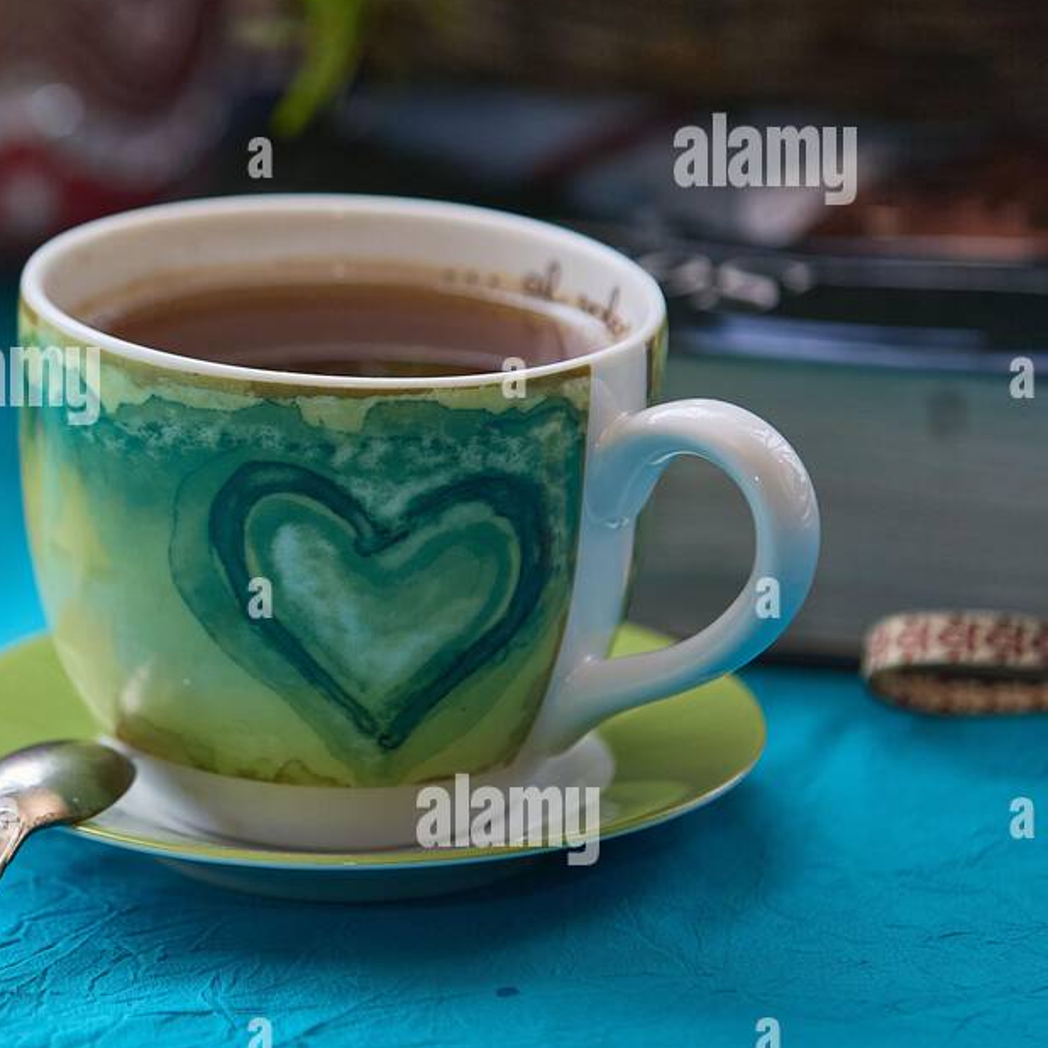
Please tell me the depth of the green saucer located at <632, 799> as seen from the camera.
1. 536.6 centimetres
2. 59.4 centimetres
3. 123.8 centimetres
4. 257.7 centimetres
2
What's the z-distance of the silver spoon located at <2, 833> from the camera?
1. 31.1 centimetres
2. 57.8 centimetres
2
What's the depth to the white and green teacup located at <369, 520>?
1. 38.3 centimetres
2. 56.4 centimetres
2
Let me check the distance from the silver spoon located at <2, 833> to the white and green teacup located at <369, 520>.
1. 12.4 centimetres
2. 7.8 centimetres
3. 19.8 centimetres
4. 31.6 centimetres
2
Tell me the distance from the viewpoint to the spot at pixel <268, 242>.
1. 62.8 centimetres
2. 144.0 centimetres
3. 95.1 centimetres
1
